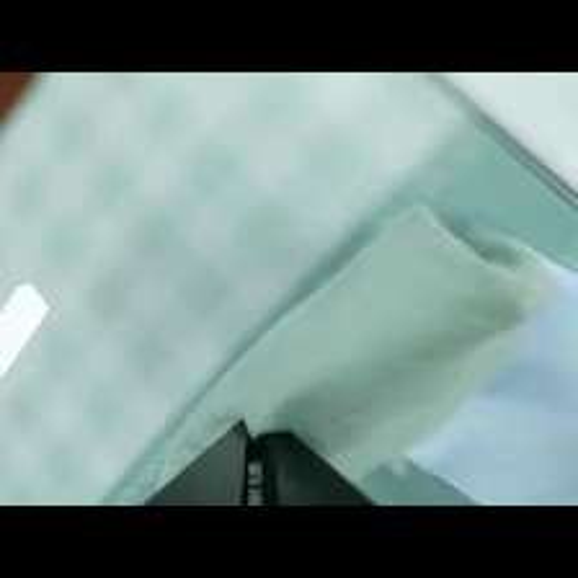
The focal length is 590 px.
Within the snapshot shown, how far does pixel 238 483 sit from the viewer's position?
148 millimetres

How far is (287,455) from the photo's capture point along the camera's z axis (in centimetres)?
16.2

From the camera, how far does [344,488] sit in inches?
5.45

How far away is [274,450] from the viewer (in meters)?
0.168

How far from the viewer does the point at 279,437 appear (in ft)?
0.582

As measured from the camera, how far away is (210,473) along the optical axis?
0.485 ft
